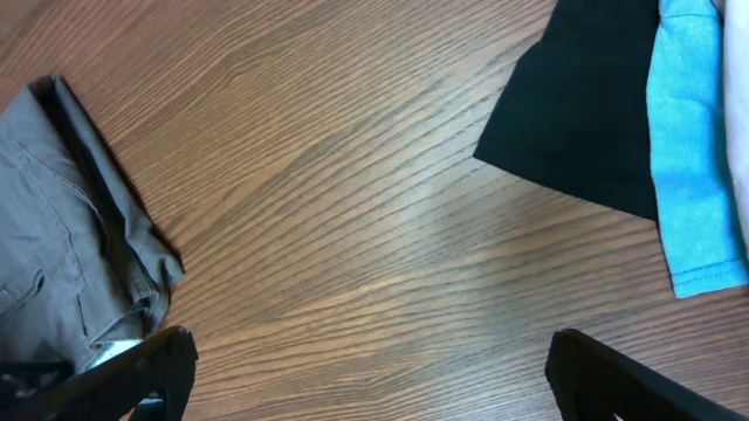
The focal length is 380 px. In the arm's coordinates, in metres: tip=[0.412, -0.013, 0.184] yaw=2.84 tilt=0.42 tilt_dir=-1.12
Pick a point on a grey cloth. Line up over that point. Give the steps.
Grey cloth: at (89, 270)
Spot straight below the gripper: (449, 224)
Error right in the picture ≈ -0.349 m
Error up in the picture ≈ -0.063 m
Picture right, in the arm's axes = (cos(yaw), sin(yaw)) = (cos(2.84), sin(2.84)) = (-0.955, 0.297)
Picture up, in the arm's axes = (-sin(yaw), cos(yaw)) = (-0.297, -0.955)
Move = error right × picture right + error up × picture up = -0.349 × (-0.955, 0.297) + (-0.063) × (-0.297, -0.955) = (0.352, -0.043) m
Target = tip + move = (0.412, -0.013) + (0.352, -0.043) = (0.764, -0.056) m
Length of the move = √(0.352² + (-0.043)²) = 0.355 m
Lined up before the move (within 0.02 m)? 0.355 ≥ 0.02, so no
